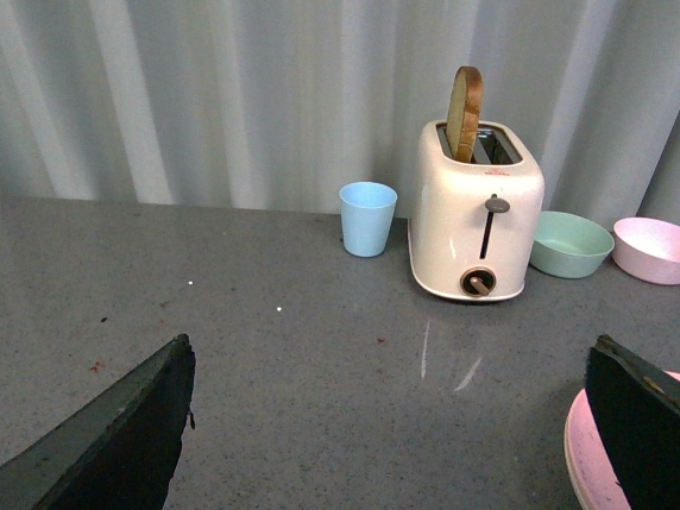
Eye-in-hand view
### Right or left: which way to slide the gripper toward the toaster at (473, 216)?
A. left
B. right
B.

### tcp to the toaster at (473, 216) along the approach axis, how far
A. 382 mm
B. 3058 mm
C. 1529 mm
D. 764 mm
A.

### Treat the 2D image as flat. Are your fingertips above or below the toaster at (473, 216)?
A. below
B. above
A.

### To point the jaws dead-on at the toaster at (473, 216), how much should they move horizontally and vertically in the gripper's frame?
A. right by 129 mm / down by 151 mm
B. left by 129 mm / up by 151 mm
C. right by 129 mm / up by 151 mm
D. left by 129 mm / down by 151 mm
A.

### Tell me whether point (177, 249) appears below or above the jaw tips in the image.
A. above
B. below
A.

